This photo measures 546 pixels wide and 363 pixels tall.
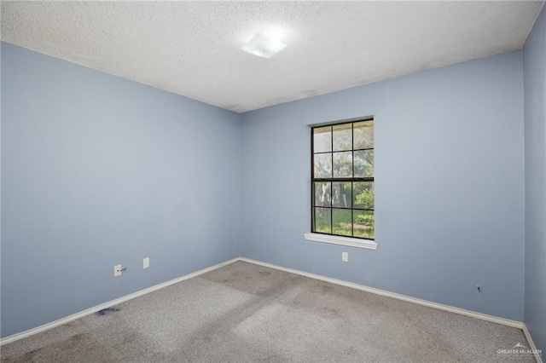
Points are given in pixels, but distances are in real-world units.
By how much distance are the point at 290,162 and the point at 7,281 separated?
3.21 meters

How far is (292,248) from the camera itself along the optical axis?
3758mm

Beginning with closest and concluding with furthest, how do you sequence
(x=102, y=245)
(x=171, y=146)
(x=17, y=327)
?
(x=17, y=327), (x=102, y=245), (x=171, y=146)

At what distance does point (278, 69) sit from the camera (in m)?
2.71

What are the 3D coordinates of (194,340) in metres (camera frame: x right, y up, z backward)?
(-0.66, -1.34, -2.12)

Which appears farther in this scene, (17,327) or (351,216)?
(351,216)

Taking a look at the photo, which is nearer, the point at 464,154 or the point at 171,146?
the point at 464,154

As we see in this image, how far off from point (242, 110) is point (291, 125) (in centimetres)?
97

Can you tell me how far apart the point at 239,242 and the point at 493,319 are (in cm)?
333

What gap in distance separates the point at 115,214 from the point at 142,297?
102 cm

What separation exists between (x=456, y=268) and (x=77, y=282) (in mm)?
3796

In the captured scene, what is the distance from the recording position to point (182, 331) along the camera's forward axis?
2240mm

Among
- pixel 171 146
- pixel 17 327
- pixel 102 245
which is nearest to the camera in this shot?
pixel 17 327

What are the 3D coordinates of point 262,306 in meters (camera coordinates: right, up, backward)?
(-0.11, -1.34, -2.71)

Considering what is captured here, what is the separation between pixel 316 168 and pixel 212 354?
2598 mm

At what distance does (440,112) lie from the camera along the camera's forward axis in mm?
2650

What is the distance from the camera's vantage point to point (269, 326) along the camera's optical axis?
232 centimetres

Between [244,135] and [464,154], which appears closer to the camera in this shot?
[464,154]

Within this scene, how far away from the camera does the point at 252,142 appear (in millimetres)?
4230

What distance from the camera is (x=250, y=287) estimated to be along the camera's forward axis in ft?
10.5

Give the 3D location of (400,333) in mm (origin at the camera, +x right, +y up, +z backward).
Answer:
(1102, -1316, -2182)

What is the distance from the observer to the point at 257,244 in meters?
4.15

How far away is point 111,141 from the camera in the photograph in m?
2.79
